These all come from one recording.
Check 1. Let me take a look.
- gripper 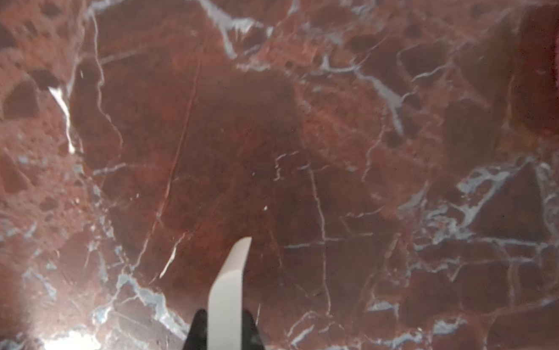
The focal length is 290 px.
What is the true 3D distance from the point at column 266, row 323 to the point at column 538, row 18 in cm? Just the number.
20.2
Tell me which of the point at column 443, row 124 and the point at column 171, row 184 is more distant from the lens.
point at column 443, row 124
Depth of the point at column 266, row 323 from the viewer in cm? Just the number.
13.5
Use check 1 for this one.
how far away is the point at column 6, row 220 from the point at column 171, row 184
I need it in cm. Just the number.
6.8
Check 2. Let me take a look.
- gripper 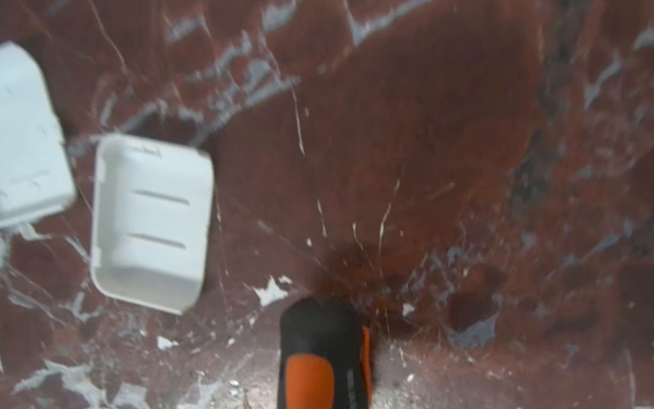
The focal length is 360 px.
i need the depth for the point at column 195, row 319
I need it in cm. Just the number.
14.6
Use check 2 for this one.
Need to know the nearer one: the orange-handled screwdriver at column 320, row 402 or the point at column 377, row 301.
orange-handled screwdriver at column 320, row 402
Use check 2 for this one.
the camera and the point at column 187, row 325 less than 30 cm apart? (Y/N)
Y.
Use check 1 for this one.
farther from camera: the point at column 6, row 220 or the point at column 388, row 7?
point at column 388, row 7
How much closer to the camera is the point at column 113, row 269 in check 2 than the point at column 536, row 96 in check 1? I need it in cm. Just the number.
3.5
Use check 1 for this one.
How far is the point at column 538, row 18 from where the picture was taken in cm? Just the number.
17.8
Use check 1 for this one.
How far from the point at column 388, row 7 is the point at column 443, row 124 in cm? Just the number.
6.1
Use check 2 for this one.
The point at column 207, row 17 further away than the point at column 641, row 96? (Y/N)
Y.
